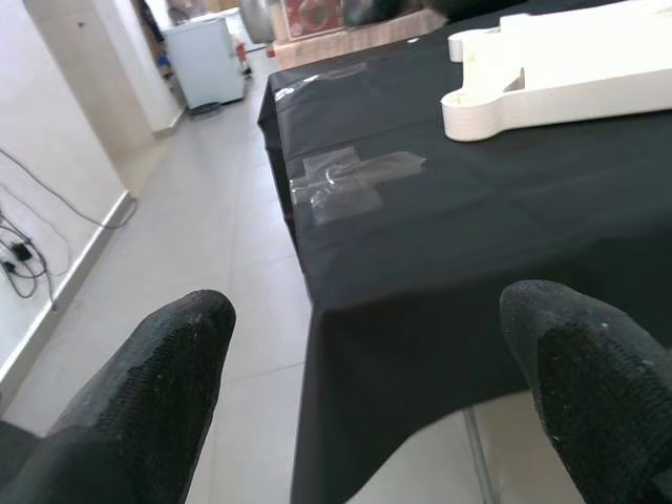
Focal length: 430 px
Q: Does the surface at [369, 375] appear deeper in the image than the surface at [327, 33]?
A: No.
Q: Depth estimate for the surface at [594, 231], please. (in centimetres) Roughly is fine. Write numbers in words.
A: Twenty-seven centimetres.
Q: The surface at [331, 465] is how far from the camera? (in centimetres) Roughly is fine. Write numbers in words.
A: Twenty-six centimetres.
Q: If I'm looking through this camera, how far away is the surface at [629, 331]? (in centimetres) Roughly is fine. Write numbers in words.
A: Seven centimetres.
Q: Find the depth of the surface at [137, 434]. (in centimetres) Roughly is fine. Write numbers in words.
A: Six centimetres.
